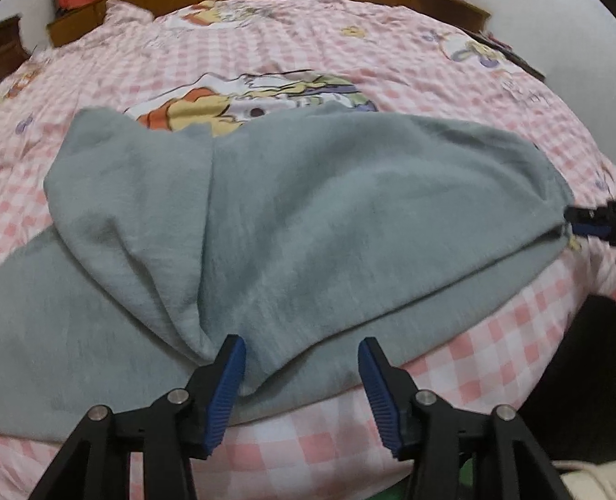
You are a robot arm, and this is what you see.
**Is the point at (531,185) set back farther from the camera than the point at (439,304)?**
Yep

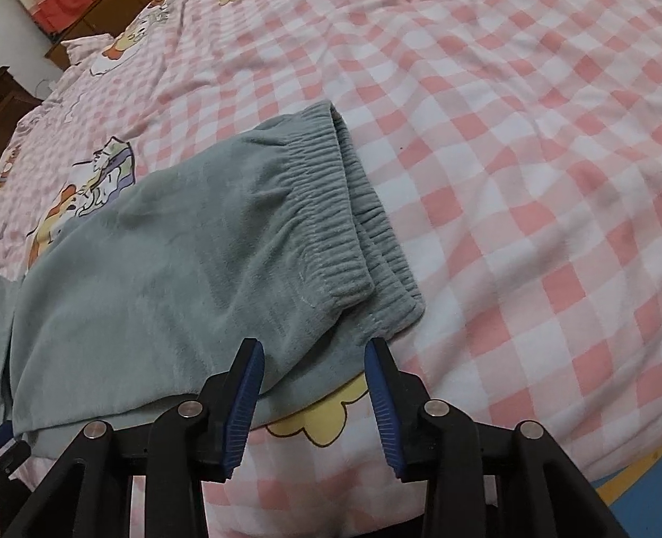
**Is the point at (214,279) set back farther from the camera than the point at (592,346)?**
Yep

